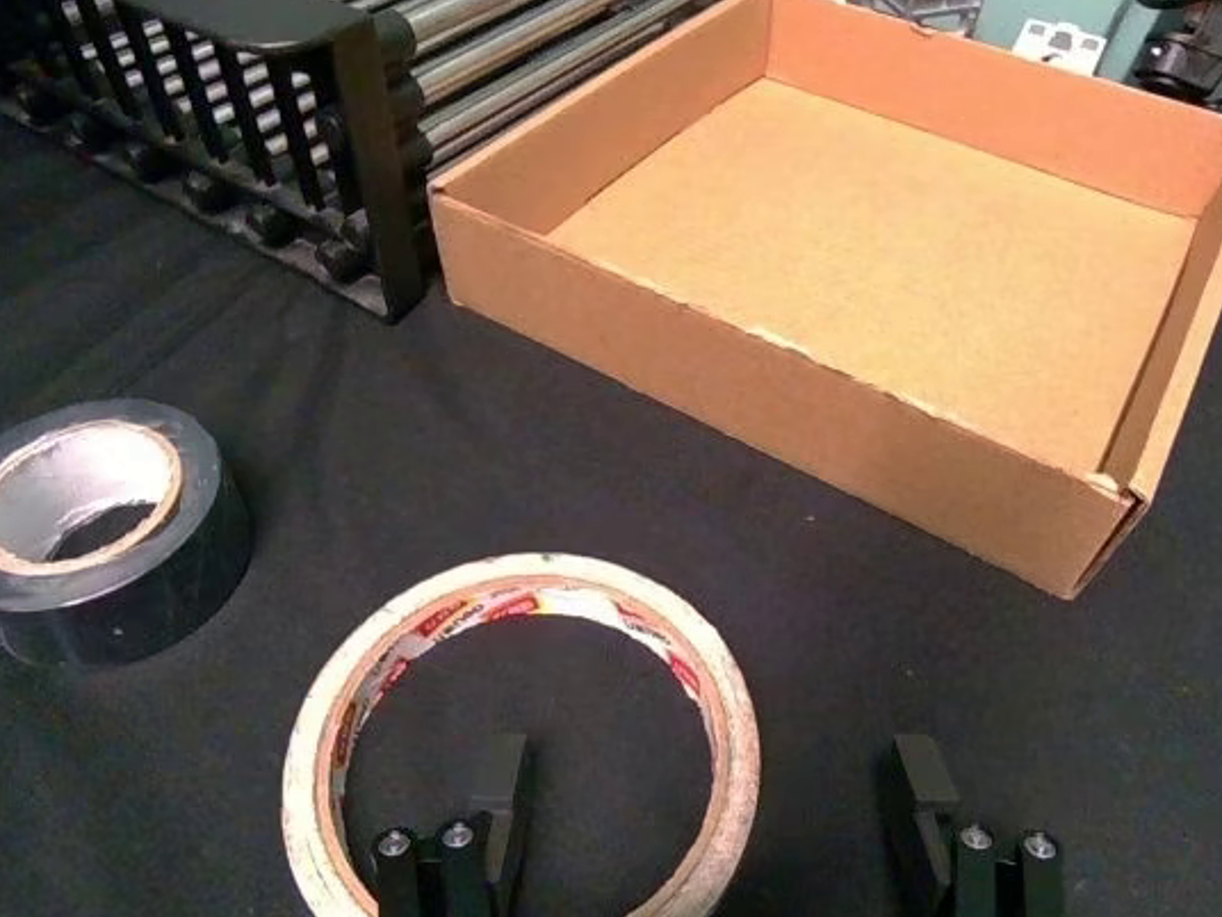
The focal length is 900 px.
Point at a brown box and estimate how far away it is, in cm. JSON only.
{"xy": [890, 252], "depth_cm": 30.8}
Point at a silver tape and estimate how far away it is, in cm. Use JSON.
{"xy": [92, 525], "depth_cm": 22.0}
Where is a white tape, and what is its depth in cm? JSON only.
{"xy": [525, 740], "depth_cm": 17.7}
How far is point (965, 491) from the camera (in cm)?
21.3
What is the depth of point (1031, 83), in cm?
33.3
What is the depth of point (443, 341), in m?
0.271
